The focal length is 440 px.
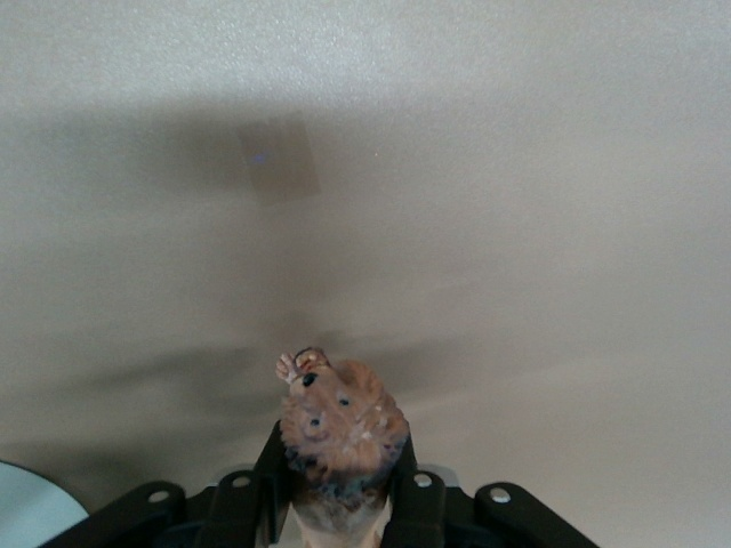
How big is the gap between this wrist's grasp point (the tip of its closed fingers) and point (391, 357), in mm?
48

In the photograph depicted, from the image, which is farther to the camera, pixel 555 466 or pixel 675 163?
pixel 555 466

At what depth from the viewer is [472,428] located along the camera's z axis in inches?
8.83

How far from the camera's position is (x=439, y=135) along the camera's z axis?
0.545 ft

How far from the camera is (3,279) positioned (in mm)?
154

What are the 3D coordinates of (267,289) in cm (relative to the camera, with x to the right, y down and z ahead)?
(-4.0, 0.4, 17.5)

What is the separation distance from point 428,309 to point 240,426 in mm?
98

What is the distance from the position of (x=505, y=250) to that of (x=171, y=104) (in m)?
0.14

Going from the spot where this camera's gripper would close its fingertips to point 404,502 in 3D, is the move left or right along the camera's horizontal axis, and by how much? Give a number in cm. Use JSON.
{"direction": "right", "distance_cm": 1.9}

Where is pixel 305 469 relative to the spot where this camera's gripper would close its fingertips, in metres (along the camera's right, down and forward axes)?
(-0.007, -0.010, -0.043)

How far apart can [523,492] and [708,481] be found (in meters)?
0.26

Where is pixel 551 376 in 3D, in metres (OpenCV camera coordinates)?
(0.092, 0.049, 0.222)

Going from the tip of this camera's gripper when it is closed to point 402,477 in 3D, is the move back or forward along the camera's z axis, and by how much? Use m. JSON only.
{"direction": "back", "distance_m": 0.044}

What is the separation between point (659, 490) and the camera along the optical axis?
276mm

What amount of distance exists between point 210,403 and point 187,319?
0.134 ft

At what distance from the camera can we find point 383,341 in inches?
7.66

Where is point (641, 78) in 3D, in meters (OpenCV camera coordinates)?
(0.108, -0.080, 0.174)

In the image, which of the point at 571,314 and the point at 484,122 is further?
the point at 571,314

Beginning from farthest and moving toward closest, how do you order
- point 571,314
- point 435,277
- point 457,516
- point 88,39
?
1. point 571,314
2. point 435,277
3. point 88,39
4. point 457,516

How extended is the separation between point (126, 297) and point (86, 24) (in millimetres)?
90

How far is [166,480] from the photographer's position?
19.8cm

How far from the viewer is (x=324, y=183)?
0.538 feet

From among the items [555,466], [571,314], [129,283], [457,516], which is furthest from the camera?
[555,466]

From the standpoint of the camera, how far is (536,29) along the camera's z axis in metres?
0.16

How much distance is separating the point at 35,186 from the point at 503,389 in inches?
8.25

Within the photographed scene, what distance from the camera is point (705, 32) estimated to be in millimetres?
172

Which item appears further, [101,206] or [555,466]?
[555,466]
